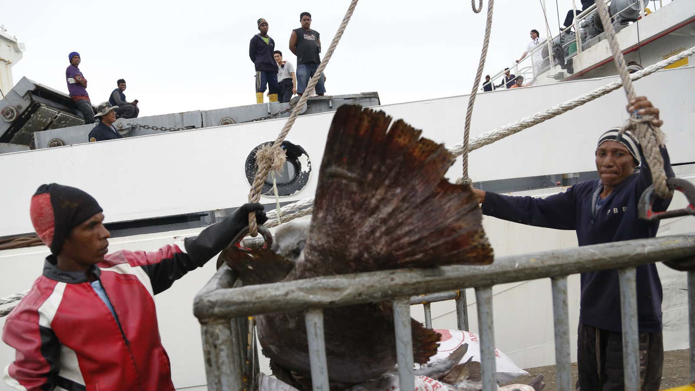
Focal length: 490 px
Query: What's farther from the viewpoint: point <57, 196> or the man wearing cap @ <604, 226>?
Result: The man wearing cap @ <604, 226>
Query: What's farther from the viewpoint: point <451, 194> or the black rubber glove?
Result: The black rubber glove
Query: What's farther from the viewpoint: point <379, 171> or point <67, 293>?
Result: Point <67, 293>
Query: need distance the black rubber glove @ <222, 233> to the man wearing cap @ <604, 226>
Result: 1.67 m
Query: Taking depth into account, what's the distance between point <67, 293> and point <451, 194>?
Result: 1.41 m
